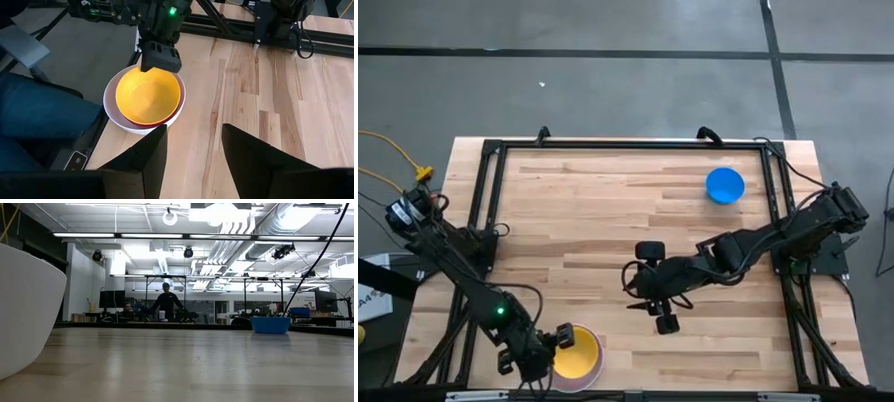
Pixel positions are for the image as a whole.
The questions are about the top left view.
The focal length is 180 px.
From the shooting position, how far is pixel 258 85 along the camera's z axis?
439 millimetres

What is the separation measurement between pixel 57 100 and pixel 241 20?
2.241ft

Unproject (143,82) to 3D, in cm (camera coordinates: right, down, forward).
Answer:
(-8.0, -3.8, 39.1)

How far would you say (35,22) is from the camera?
1.934 metres

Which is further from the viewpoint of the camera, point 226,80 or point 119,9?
point 226,80

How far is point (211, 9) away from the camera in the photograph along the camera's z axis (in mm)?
473

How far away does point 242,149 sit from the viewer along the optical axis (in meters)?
0.078

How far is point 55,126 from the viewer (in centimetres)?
62.2

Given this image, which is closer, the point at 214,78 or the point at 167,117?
the point at 167,117

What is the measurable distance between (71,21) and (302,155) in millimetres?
2175

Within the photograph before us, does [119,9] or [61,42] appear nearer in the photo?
[119,9]

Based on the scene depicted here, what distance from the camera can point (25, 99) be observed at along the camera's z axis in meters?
0.604

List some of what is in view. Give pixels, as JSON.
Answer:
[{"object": "red bowl", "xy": [161, 122]}]

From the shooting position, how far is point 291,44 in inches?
19.31

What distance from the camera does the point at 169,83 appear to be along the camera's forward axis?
0.381 m

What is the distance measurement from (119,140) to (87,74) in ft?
4.093

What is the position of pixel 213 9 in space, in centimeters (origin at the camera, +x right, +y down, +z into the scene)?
(8.9, -23.9, 47.4)

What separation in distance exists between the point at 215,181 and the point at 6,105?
0.691 meters
